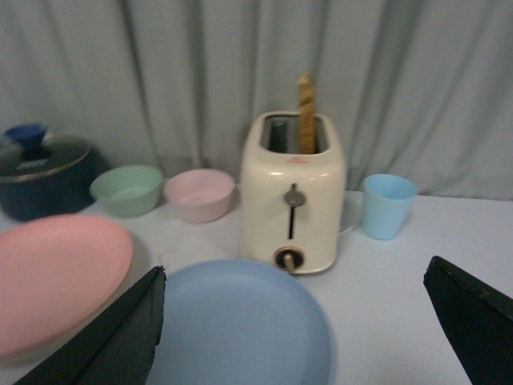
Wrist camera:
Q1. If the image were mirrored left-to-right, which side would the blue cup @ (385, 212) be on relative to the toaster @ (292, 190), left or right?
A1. left

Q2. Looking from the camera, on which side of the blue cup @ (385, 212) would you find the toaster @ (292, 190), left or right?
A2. left

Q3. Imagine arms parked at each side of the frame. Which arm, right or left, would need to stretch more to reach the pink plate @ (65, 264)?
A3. right

